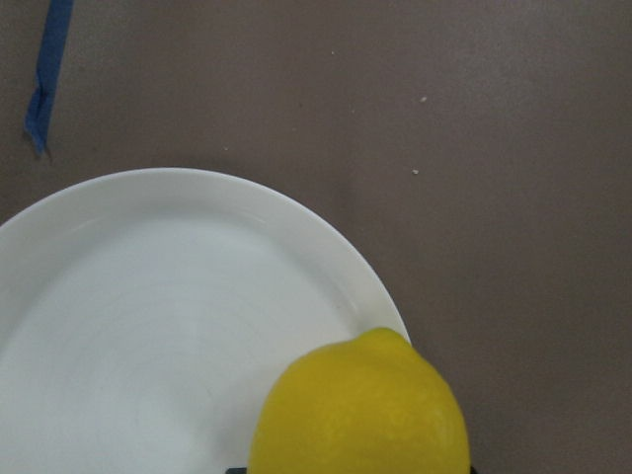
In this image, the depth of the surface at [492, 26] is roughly 20.7cm.
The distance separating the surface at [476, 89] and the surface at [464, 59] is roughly 1.5cm.
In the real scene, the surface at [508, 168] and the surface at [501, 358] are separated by 8.1cm, point to point.
